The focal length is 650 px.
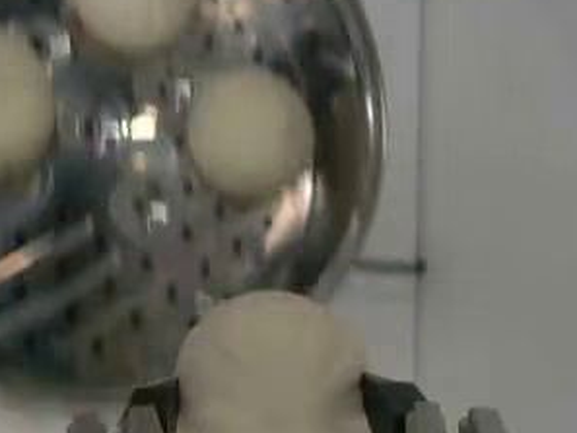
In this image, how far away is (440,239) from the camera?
56.5 cm

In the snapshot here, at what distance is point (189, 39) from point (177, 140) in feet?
0.216

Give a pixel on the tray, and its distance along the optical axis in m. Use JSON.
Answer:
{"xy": [8, 270], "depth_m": 0.326}

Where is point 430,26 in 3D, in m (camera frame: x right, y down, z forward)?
(0.135, -0.182, 0.635)

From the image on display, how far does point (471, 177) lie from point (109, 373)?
0.344 meters

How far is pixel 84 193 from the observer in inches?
13.84

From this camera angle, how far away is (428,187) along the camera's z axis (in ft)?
1.951

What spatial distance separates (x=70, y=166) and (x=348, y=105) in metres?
0.155

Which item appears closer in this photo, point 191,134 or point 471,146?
point 191,134

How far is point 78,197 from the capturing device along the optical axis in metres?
0.349

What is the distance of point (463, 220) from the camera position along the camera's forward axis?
1.787 feet

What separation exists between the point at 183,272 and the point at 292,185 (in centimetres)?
8.2

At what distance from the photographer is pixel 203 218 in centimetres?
37.9

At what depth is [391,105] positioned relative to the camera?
23.69 inches

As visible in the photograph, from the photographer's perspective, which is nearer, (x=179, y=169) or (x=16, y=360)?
(x=16, y=360)

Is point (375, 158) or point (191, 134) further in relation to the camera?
point (191, 134)

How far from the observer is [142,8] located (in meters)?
0.354

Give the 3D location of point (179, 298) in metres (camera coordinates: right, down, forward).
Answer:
(-0.063, 0.047, 0.365)
